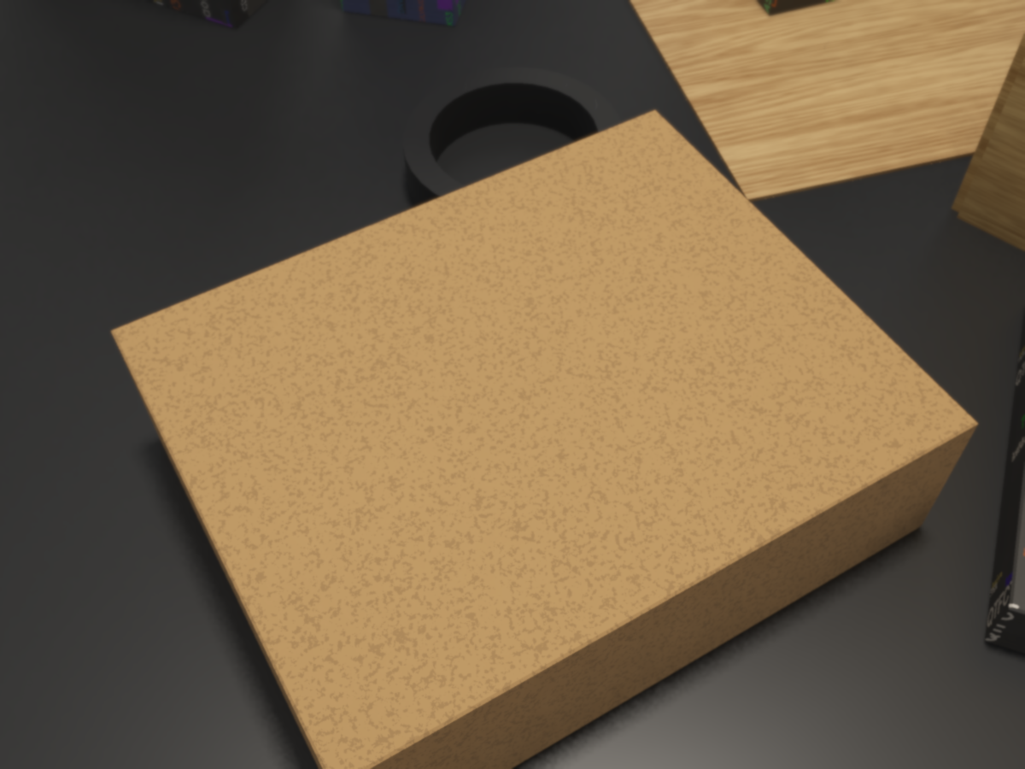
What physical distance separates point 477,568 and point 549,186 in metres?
0.162

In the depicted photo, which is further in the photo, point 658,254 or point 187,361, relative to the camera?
point 658,254

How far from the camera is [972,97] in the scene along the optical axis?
1.808ft

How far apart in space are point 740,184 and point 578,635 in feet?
0.892

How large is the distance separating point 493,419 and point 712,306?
8.8 cm

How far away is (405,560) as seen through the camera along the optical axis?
0.328 meters

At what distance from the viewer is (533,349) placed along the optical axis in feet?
1.232

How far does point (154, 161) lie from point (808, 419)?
33.6 cm

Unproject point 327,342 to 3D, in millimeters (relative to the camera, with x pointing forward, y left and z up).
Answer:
(378, 62, 14)

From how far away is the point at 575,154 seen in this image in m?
0.434

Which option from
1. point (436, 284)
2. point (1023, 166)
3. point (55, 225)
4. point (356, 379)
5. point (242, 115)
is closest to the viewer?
point (356, 379)

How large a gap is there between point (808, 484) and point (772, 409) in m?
0.029

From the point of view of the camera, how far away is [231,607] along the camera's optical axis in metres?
0.392

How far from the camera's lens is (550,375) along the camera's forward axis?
1.210 ft

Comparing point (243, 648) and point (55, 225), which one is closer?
point (243, 648)

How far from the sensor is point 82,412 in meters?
0.443

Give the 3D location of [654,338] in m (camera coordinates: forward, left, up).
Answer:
(0.378, -0.048, 0.015)

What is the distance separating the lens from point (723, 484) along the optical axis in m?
0.343

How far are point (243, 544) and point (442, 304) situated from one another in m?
0.108

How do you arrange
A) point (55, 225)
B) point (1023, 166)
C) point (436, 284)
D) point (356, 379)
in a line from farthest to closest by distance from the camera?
point (55, 225) > point (1023, 166) > point (436, 284) > point (356, 379)

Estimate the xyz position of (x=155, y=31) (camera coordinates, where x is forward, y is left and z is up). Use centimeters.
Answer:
(59.3, 18.8, 18.6)

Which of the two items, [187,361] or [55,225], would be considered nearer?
[187,361]

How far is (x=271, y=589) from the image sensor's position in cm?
32.3
